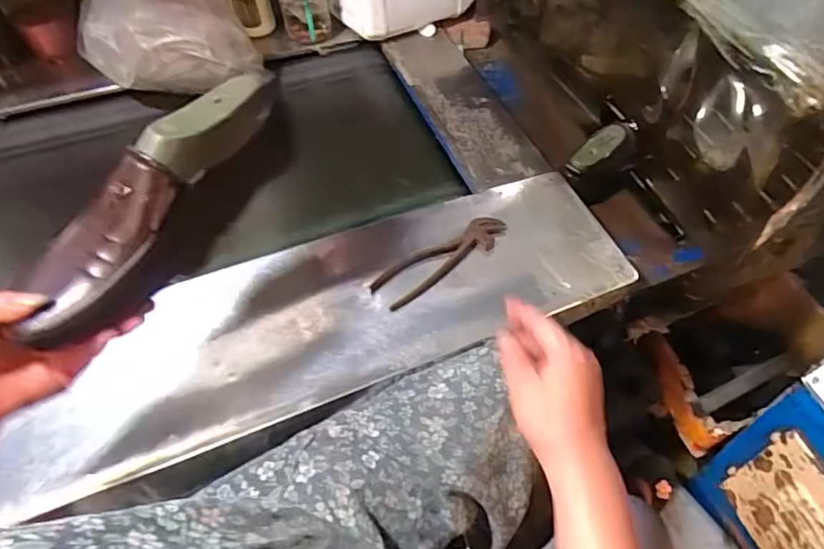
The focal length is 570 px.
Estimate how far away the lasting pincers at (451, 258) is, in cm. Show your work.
Edges: (372, 295), (492, 217)
Actual size ≈ 18.8 cm
Size in pixels = √((492 - 372)² + (295 - 217)²) = 143 px
Distance from the camera = focal length × actual size / size in pixels = 570 × 18.8 / 143 = 74.9 cm
